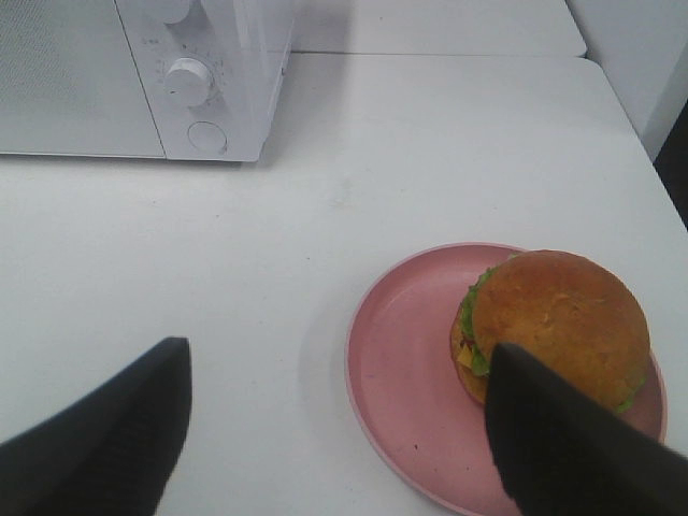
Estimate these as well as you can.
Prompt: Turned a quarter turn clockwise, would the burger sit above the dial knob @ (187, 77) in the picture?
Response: no

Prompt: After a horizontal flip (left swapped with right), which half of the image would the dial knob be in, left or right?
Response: right

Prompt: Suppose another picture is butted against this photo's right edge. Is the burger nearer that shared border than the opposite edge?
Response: yes

